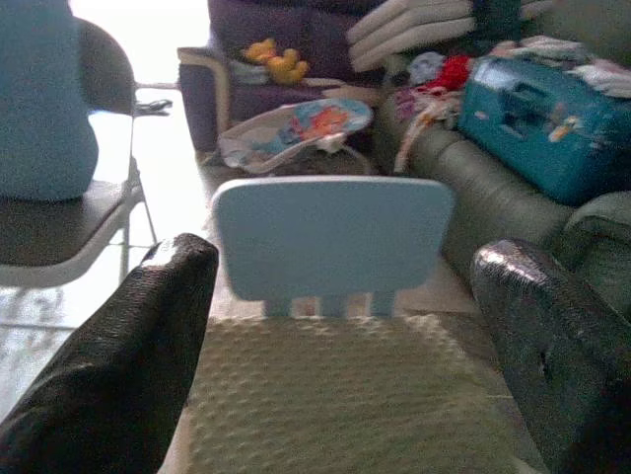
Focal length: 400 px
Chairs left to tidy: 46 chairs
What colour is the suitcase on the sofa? The suitcase is teal.
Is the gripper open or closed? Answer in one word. Open
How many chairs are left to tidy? 46 chairs
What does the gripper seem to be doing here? It seems to be reaching toward a small chair with a bumpy cloth or pad in front of it.
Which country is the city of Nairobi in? Nairobi is in Kenya.
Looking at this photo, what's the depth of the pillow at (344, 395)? around 0.529 meters
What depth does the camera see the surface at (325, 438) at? around 0.481 meters
